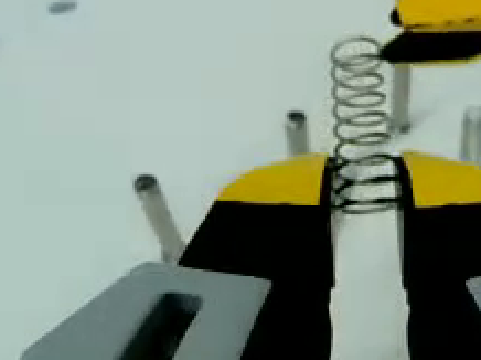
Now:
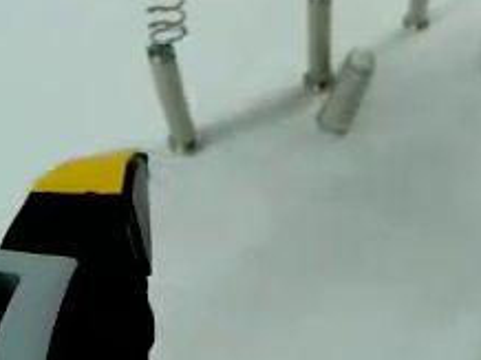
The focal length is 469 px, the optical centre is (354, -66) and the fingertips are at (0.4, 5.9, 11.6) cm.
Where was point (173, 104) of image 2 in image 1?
[163, 232]
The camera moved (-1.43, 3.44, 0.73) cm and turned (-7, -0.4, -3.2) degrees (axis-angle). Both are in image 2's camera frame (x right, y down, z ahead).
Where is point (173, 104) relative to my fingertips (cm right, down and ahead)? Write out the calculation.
Same point in image 1: (163, 232)
Lens distortion: too large to triangulate
Estimated depth ~ 17.6 cm
Right of the camera ~ -7.6 cm
Down from the camera ~ 7.1 cm
From the fingertips = (right, down, depth) - fingertips = (-7.6, 7.1, 17.6) - (0.4, 5.9, 11.6) = (-8.0, 1.2, 6.0) cm
Between the fingers? no
